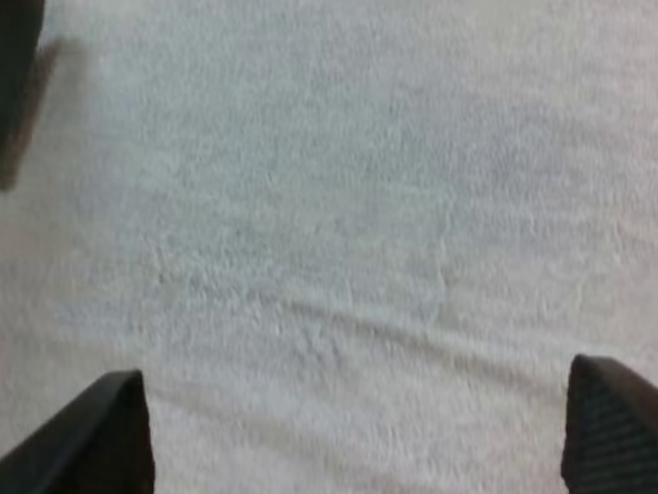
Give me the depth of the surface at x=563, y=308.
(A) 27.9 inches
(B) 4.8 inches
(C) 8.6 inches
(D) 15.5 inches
(D) 15.5 inches
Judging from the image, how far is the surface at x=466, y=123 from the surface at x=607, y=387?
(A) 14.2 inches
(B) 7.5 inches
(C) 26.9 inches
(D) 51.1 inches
(A) 14.2 inches
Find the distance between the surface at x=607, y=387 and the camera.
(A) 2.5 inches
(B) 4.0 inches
(B) 4.0 inches
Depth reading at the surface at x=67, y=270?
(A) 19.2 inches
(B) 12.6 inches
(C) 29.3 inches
(A) 19.2 inches
